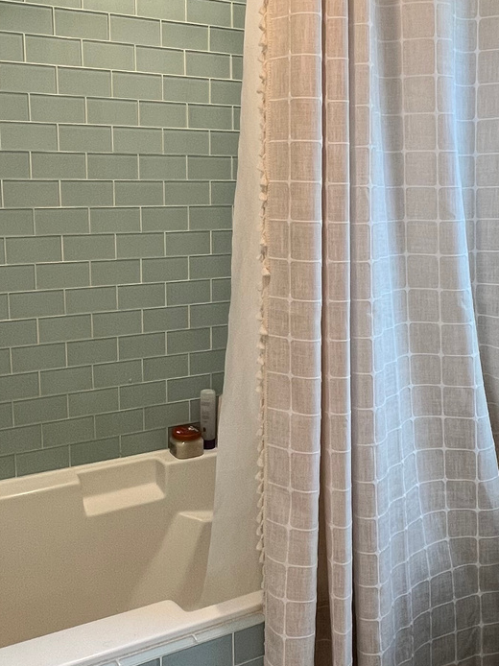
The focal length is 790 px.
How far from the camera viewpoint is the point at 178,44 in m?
2.35

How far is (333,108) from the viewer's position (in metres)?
1.50

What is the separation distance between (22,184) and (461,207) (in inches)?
47.6

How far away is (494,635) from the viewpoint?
1990 mm

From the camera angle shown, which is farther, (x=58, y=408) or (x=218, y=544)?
(x=58, y=408)

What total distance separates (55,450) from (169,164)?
920 mm

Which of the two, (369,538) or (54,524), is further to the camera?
(54,524)

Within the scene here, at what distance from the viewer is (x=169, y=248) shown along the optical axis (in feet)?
8.04

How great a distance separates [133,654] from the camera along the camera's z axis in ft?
5.27

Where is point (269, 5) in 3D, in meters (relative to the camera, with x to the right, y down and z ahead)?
(0.04, -0.65, 1.53)

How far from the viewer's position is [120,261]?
2.38 m

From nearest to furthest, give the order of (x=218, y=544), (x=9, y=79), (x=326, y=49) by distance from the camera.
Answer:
(x=326, y=49) → (x=218, y=544) → (x=9, y=79)

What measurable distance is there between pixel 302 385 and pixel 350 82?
2.00 ft

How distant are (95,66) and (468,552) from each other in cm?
165

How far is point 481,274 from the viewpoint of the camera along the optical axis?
186 centimetres

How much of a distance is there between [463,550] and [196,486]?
35.3 inches

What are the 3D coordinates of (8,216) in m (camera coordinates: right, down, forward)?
(-0.66, -0.33, 2.21)

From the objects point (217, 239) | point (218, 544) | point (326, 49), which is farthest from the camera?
point (217, 239)

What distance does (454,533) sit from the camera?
1913 millimetres

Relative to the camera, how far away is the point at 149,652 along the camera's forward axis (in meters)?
1.62

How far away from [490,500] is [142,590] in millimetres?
1105

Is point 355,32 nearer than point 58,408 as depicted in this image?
Yes

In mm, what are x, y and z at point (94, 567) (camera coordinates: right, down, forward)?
(-449, 682, 2378)
